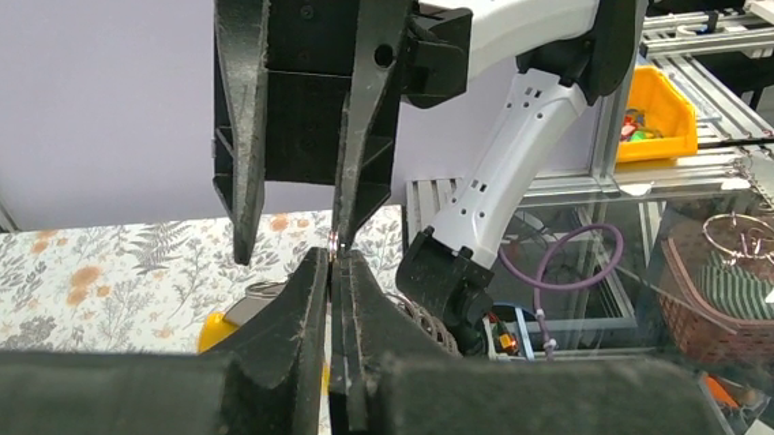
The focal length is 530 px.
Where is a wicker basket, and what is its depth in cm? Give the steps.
Location: (711, 337)
Edge pixels: (663, 250), (746, 362)
Span in the image = √((746 − 663)² + (362 − 250)²) = 139 px
True span ≈ 16.1 cm
Distance from the camera = focal length × true span ÷ span in the image = 530 × 16.1 ÷ 139 = 61.4 cm
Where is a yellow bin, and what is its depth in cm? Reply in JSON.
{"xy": [669, 113], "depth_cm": 83.3}
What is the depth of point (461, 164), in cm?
84.0
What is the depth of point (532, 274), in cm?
69.3
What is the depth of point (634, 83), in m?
0.92
